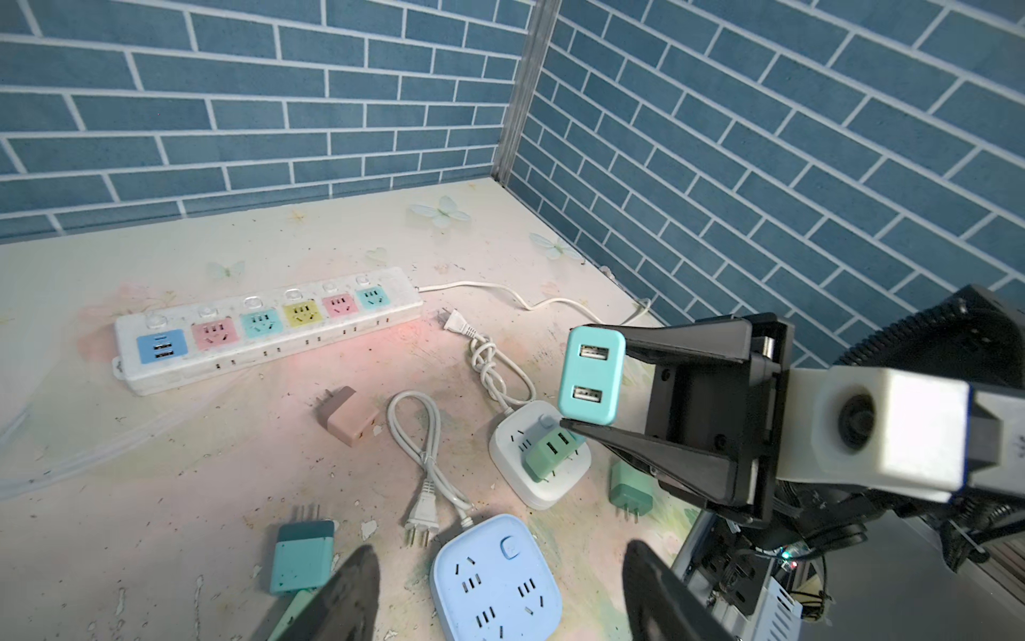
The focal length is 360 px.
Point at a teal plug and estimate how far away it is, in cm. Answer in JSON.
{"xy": [591, 374], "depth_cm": 16.6}
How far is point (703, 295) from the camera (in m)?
0.690
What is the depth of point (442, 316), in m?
0.511
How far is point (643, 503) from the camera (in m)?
0.402
